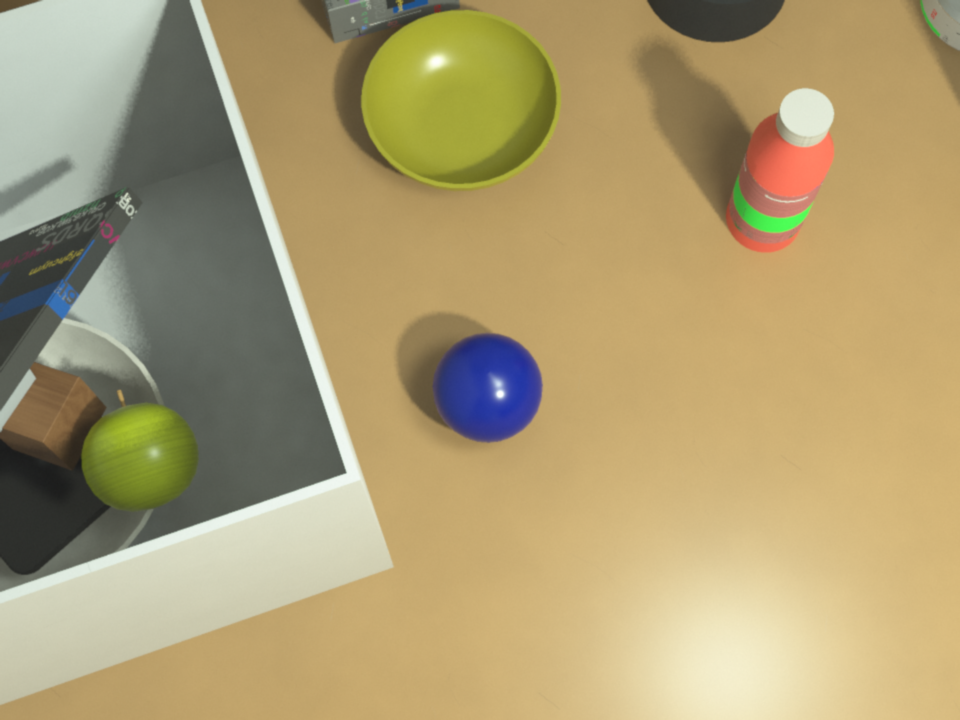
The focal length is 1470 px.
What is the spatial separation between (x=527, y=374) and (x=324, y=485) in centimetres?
21.8

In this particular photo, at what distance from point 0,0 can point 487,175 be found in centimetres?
36.7

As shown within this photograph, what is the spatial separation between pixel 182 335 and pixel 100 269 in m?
0.07

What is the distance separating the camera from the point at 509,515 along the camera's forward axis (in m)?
0.90

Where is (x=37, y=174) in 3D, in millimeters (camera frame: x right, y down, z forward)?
(-275, -115, 914)

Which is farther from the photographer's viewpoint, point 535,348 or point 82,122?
point 535,348

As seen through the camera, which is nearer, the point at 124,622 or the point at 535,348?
the point at 124,622

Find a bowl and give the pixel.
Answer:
(461, 100)

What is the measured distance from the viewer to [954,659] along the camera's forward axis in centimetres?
87.1

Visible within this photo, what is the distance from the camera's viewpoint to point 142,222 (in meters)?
0.96

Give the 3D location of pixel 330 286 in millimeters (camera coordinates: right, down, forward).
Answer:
(-97, -47, 952)

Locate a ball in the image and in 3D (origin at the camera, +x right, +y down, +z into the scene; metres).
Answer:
[487, 387], at (0.004, 0.016, 0.860)

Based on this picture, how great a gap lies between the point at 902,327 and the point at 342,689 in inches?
16.39

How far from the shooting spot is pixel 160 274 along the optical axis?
953 mm

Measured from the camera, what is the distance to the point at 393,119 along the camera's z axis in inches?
38.50

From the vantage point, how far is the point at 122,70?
0.84 metres

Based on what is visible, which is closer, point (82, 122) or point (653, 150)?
point (82, 122)

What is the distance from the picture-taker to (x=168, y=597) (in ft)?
2.52

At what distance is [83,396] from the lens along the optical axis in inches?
32.79
